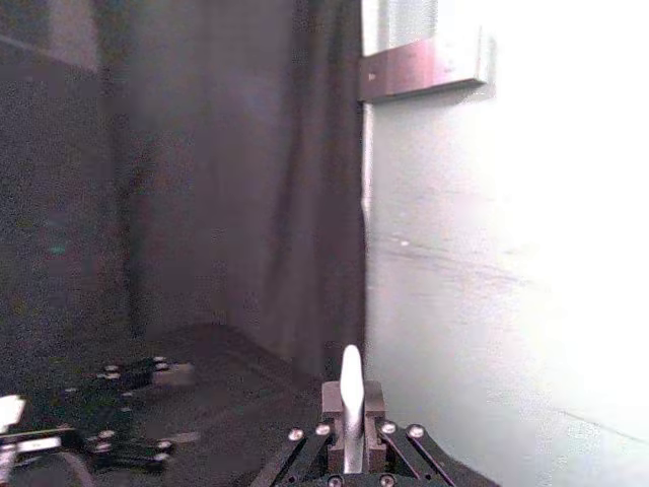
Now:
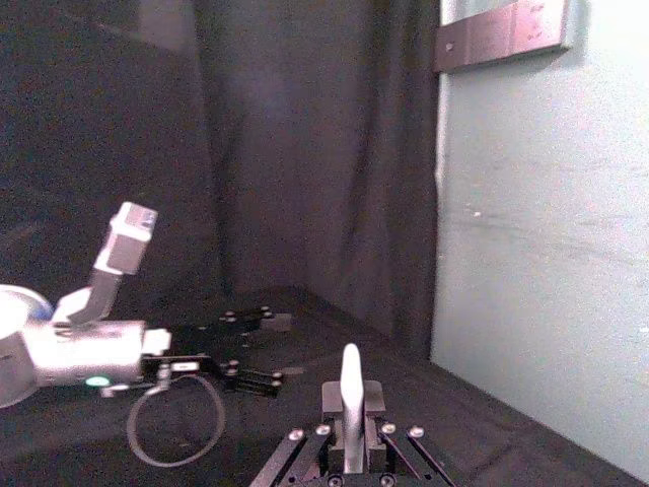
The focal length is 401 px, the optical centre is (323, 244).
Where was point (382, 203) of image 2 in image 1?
[309, 232]
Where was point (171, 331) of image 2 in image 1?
[27, 397]
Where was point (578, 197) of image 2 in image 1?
[497, 226]
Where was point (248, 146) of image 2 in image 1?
[161, 171]
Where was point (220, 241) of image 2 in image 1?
[127, 276]
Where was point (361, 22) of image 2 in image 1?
[283, 48]
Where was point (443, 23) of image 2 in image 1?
[366, 54]
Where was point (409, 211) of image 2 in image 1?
[336, 240]
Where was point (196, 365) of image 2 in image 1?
[55, 441]
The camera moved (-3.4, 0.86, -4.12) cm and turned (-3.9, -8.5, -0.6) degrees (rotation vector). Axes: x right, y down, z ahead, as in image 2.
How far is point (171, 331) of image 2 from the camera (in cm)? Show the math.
Match in image 1: (27, 397)
Lens distortion: small
Without the rotation = (27, 397) rotated by (3.9, 8.5, 0.6) degrees = (114, 352)
Disparity in x = 114 - 171 = -57 px
Pixels from centre = 114 - 323 = -209 px
Depth = (focal length × move right - pixels from centre × move ahead) / disparity = (401 × (-3.4) - (-209) × (-4.12)) / (-57) = (-1363.4 - 861.08) / (-57) = -2224.48 / (-57) = 39.0 cm
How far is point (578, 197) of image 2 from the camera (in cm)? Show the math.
Match in image 1: (497, 226)
Lens distortion: small
Without the rotation = (497, 226) rotated by (3.9, 8.5, 0.6) degrees = (575, 198)
Disparity in x = 575 - 578 = -3 px, too small to triangulate
Estimated depth ≈ 65.8 cm
